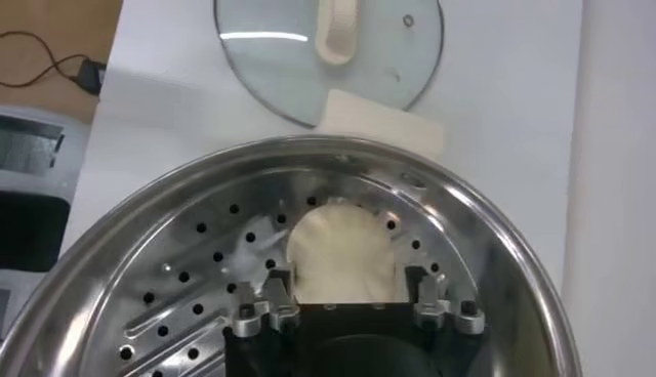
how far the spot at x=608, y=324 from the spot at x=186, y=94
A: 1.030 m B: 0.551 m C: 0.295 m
B
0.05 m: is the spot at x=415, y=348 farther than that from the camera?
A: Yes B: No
A
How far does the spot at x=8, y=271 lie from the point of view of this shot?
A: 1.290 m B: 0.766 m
B
